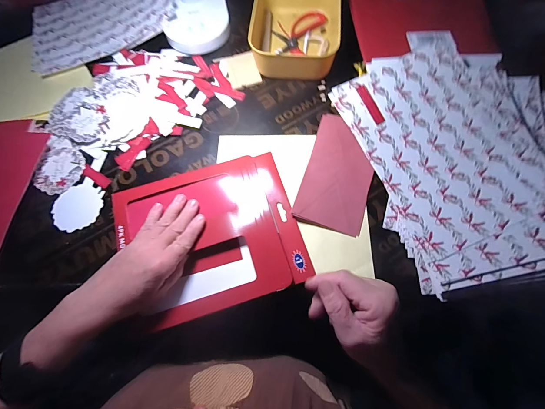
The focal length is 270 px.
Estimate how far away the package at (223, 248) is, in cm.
35.5
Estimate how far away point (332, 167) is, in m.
0.379
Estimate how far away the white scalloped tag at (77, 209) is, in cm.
38.6
